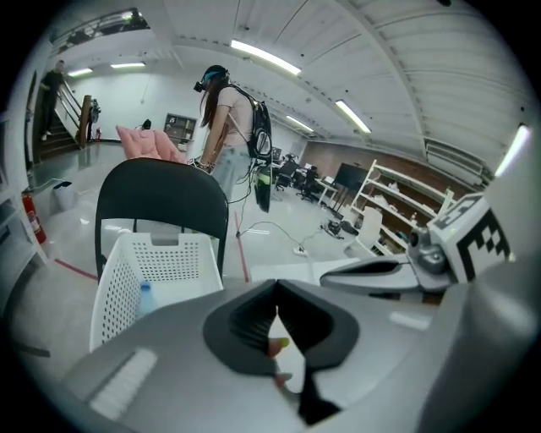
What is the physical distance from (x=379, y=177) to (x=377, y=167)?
0.51m

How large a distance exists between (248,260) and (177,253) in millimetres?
875

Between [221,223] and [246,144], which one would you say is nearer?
[221,223]

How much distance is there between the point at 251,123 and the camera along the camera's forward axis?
0.76m

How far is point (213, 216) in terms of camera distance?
1.193ft

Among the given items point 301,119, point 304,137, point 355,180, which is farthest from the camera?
point 304,137

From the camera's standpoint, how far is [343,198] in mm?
3977

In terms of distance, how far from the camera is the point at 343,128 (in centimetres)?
360.9

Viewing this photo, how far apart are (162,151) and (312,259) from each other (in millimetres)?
2021

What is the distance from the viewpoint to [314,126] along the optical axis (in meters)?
4.46

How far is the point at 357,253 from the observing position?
113.7 centimetres

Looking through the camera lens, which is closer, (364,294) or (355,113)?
(364,294)

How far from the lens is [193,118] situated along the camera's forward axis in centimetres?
258.3

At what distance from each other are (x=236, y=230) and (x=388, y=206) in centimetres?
322.6

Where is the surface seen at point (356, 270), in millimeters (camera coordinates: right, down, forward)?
(97, 64, 131)

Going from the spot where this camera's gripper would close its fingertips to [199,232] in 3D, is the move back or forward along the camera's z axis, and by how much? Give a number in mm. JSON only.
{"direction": "forward", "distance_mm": 247}

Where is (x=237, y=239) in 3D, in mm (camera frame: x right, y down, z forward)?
(-406, 249, 1321)

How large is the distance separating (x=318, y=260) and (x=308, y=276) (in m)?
1.01

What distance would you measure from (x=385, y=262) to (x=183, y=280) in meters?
0.55

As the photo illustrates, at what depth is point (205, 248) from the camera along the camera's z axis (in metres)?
0.34

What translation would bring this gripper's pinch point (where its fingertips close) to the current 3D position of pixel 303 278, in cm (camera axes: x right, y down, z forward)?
(13.1, 25.8, 48.3)

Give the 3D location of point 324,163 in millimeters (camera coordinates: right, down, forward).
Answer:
(2120, -2291, 5086)

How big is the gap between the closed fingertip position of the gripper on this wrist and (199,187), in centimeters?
35.7

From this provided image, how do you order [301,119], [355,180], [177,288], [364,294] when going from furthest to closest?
1. [301,119]
2. [355,180]
3. [177,288]
4. [364,294]

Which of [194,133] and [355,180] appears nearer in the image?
[194,133]

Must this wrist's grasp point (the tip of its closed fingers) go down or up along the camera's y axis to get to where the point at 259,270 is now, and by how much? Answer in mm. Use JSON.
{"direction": "down", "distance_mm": 189}

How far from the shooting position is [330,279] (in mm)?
128
